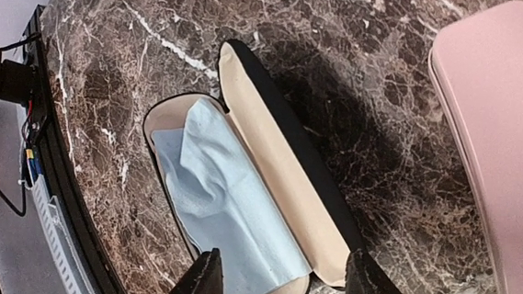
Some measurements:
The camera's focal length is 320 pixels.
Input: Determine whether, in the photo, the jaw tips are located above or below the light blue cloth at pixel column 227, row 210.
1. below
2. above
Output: 1.
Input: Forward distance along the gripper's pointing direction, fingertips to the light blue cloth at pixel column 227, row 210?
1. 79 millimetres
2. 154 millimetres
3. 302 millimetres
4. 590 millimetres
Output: 1.
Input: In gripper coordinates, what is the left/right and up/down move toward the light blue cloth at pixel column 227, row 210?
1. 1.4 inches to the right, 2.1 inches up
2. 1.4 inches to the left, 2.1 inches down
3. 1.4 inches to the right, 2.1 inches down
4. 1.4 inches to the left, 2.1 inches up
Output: 2.
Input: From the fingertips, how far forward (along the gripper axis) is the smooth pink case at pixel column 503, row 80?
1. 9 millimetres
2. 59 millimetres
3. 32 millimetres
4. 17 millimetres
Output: 2.
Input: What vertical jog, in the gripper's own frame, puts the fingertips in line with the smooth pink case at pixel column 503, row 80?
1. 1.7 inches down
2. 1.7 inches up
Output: 2.
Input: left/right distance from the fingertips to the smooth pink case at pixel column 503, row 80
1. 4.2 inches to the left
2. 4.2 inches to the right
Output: 2.
